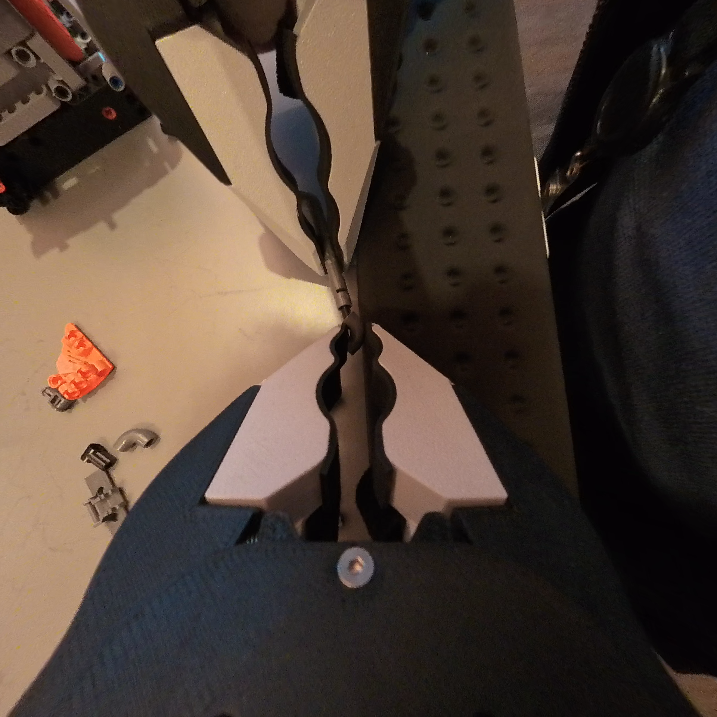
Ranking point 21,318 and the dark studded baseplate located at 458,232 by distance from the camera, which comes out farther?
Point 21,318
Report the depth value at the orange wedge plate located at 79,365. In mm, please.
160 millimetres
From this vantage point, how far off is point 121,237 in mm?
182 millimetres
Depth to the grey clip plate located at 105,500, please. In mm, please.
164 millimetres
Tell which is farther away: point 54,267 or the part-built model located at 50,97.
Point 54,267
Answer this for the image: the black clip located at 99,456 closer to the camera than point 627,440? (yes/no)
No
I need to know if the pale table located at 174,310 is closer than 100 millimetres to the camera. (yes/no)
No
